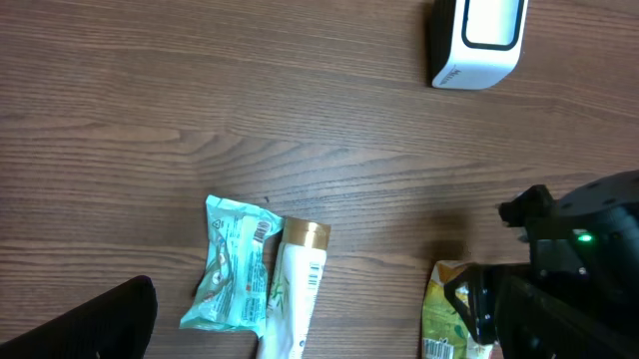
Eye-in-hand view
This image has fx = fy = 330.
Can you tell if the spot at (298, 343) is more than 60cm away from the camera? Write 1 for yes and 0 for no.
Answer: 0
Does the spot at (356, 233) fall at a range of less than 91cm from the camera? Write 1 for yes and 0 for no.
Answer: 1
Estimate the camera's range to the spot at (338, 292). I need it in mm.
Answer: It's roughly 359mm from the lens.
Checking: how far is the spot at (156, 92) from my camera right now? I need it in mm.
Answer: Close to 343mm.
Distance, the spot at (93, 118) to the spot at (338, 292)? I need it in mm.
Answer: I get 317mm.
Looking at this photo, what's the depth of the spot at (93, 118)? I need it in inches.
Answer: Somewhere near 12.9in.
